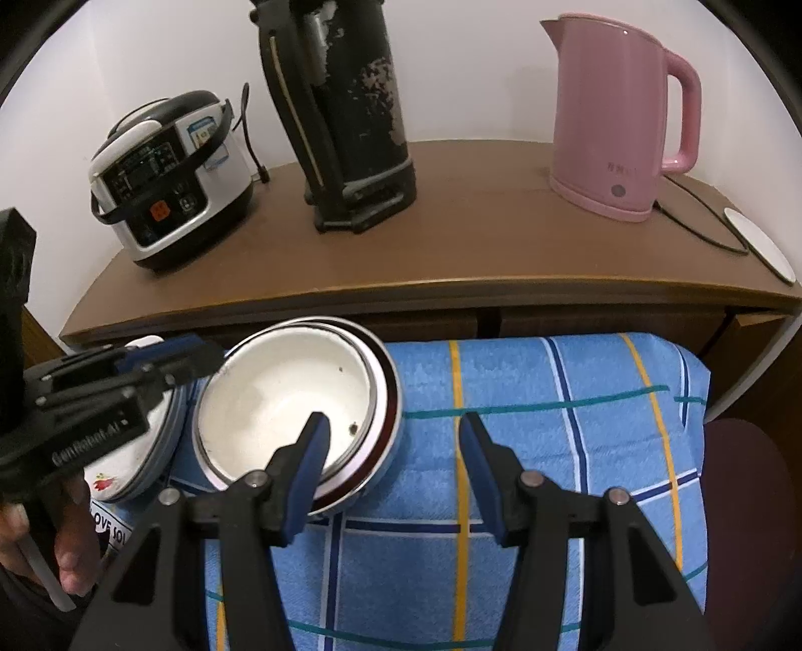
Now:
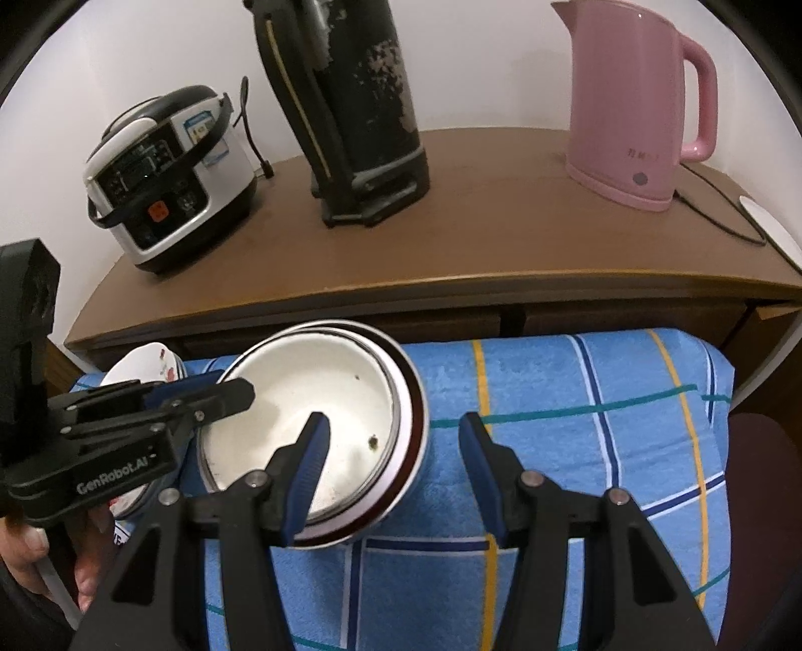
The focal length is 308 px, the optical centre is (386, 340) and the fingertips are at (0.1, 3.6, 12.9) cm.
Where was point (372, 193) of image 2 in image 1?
[361, 202]
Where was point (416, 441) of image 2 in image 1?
[389, 427]
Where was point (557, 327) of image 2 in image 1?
[532, 329]
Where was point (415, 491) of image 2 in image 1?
[391, 476]
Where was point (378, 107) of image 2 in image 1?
[370, 121]
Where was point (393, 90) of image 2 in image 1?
[384, 106]
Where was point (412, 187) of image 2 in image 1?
[399, 197]
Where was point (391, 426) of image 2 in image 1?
[367, 412]
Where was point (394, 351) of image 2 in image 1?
[376, 347]
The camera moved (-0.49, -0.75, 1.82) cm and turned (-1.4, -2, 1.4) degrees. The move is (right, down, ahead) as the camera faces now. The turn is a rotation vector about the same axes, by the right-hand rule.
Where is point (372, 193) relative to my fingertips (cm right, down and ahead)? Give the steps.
Match in image 1: (361, 202)
Lens distortion: small
With the camera's turn undone = (361, 202) rotated by (1.4, 2, -1.4) degrees = (368, 194)
Shift in x = 368 - 372 = -4 px, too small to triangulate
Depth ≈ 24.3 cm
Right of the camera ≈ -1.2 cm
Down from the camera ≈ -12.7 cm
From the fingertips = (right, down, depth) - fingertips = (-1.2, -12.7, 24.3) - (0.1, 3.6, 12.9) = (-1.3, -16.3, 11.4) cm
Between the fingers? no
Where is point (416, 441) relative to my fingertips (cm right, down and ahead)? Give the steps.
Match in image 1: (389, 427)
Lens distortion: too large to triangulate
Depth ≈ 12.9 cm
Right of the camera ≈ 1.3 cm
Down from the camera ≈ 4.4 cm
From the fingertips = (right, down, depth) - fingertips = (1.3, 4.4, 12.9) - (0.1, 3.6, 12.9) = (1.2, 0.8, 0.0) cm
Between the fingers? yes
